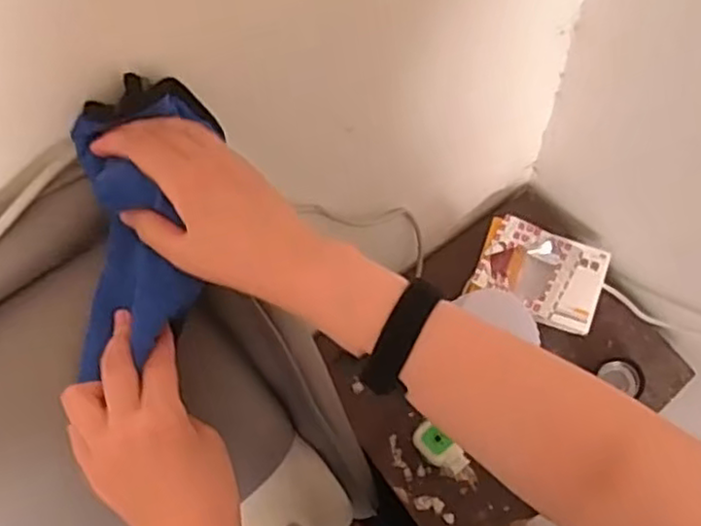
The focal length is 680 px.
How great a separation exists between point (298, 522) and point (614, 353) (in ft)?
1.899

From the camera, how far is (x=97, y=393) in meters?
0.434

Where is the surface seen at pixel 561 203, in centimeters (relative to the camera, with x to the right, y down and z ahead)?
(35.1, -9.4, 115.2)

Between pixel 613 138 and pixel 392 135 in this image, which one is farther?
pixel 613 138

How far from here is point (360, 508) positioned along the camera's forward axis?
0.959 m

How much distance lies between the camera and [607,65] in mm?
907

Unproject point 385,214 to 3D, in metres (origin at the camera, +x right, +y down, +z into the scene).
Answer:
(0.049, -0.061, 0.960)

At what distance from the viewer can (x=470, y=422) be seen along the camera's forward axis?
40.2cm

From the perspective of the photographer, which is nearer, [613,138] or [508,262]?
[613,138]

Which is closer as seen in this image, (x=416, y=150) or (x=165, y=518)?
(x=165, y=518)

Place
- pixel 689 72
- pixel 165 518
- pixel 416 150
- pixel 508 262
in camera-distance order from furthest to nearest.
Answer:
pixel 508 262 > pixel 416 150 > pixel 689 72 > pixel 165 518

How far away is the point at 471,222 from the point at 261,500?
0.615 meters

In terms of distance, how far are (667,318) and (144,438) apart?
90.0cm

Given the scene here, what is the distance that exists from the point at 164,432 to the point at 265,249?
0.427ft

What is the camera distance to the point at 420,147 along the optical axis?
907 mm

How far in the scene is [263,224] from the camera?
17.81 inches

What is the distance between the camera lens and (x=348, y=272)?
1.436ft

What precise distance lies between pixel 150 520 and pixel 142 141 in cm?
24.4

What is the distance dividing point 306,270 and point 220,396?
0.572 ft

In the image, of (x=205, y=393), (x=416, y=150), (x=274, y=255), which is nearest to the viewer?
(x=274, y=255)

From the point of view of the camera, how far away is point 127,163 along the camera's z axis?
1.584 feet

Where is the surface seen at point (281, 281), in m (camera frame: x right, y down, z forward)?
(-0.043, 0.014, 0.442)

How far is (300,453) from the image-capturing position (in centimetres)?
73.9
